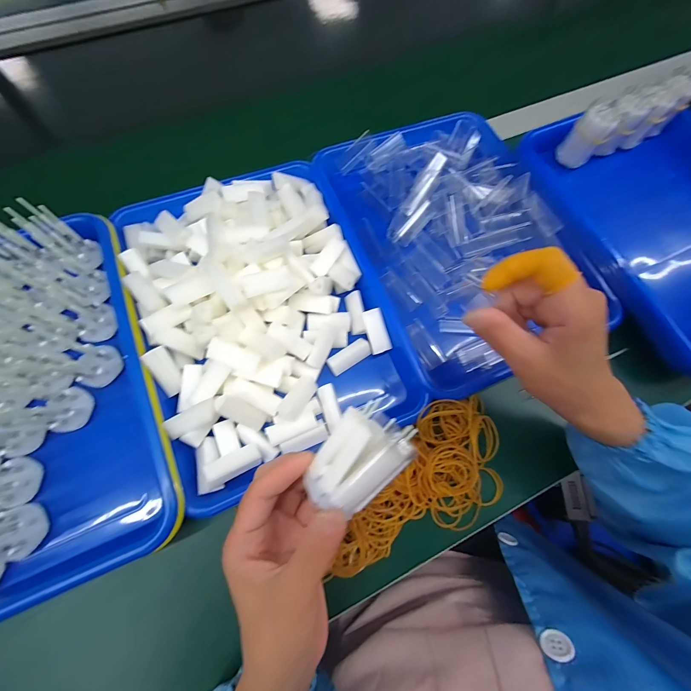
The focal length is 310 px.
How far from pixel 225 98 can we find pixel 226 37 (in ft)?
0.753

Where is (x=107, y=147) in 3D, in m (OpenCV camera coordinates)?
(-1.031, -0.859, 1.339)

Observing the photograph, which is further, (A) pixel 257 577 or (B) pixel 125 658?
(B) pixel 125 658

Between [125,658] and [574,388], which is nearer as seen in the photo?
[574,388]

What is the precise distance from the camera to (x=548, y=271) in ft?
0.614

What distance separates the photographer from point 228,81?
155.4 cm

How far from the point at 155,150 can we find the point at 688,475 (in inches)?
80.88

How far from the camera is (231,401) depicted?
0.869 feet

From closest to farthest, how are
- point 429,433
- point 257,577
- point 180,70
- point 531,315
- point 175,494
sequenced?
point 257,577 → point 531,315 → point 175,494 → point 429,433 → point 180,70

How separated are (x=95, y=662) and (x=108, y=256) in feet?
3.046

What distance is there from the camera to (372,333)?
318 mm

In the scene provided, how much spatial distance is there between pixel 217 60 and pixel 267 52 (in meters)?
0.240

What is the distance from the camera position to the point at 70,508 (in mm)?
266

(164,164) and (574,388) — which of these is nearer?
(574,388)

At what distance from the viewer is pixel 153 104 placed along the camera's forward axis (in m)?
1.529

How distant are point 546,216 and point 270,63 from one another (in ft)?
5.868

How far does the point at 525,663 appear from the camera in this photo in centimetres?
21.2

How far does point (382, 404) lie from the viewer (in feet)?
1.018

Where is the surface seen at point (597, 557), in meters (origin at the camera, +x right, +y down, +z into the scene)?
(0.383, 0.321, 0.469)

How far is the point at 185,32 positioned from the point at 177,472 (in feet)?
6.591

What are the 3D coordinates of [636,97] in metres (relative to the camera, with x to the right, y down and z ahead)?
(0.341, -0.290, 0.362)

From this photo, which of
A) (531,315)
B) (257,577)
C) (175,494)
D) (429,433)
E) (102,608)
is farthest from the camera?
(102,608)

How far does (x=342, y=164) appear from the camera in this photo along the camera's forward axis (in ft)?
1.275
